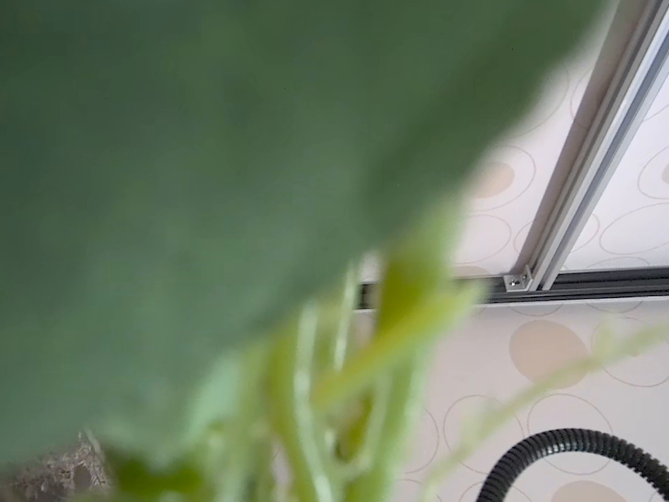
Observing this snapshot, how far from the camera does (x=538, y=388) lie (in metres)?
0.72

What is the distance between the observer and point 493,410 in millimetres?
703

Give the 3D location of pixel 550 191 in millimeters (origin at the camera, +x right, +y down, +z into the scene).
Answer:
(265, -65, 667)

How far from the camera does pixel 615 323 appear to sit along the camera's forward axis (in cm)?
77.9

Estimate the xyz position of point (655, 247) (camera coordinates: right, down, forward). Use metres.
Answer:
(0.443, 0.002, 0.760)

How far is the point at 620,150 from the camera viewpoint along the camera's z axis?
582 millimetres

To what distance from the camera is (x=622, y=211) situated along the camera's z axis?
2.288 ft

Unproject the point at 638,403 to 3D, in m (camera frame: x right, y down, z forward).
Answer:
(0.406, 0.199, 0.709)

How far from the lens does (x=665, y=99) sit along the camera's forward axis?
0.57 metres

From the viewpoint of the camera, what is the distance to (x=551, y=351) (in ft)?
2.48

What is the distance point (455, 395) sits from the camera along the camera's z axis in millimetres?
718

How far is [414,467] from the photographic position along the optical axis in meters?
0.66
